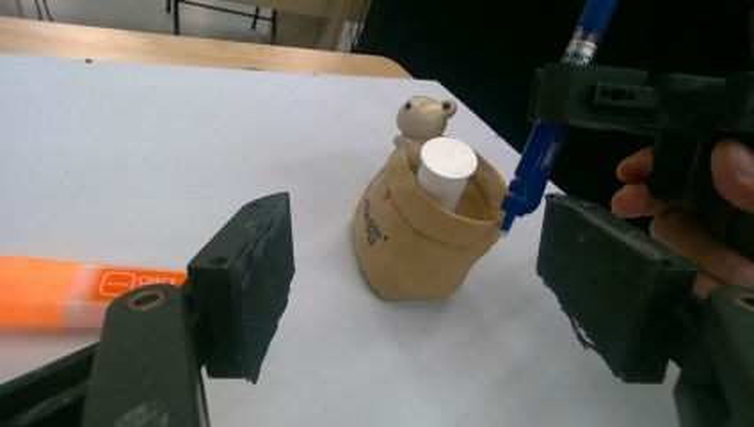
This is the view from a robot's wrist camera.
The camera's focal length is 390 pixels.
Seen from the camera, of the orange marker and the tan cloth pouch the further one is the tan cloth pouch.
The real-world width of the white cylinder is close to 2.4 cm.
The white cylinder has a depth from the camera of 17.6 cm.
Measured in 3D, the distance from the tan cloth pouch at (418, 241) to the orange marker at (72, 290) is 15.1 cm.
